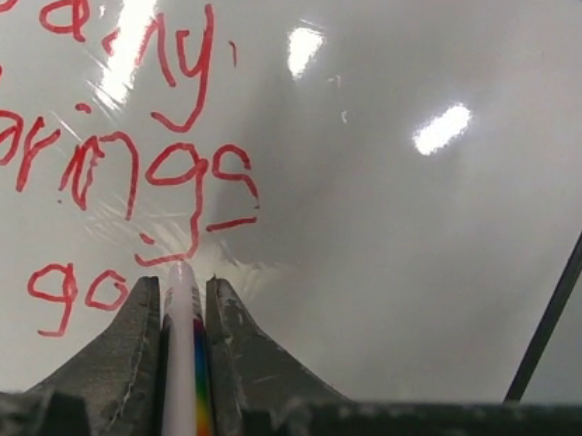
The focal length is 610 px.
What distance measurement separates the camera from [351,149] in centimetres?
22.0

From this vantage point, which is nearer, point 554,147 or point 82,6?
point 82,6

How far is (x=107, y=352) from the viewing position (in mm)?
93

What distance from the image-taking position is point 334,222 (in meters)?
0.226

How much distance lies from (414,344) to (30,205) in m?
0.156

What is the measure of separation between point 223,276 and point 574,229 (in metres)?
0.126

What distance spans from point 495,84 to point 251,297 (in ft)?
0.372

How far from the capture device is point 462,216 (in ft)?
0.751

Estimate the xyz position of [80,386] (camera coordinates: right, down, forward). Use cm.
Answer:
(-2.9, 2.3, 7.9)

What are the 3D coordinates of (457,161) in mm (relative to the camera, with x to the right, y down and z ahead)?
(57, -20, 224)

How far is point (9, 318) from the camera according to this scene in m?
0.226

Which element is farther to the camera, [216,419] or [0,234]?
[0,234]

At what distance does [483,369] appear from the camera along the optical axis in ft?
0.806

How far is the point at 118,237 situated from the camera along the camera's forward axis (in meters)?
0.221

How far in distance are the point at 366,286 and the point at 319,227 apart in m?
0.029

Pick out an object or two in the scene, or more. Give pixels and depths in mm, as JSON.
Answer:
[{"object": "red-capped white marker", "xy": [183, 375], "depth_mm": 97}]

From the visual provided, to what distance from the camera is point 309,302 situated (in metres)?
0.234

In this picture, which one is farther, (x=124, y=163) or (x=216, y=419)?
(x=124, y=163)
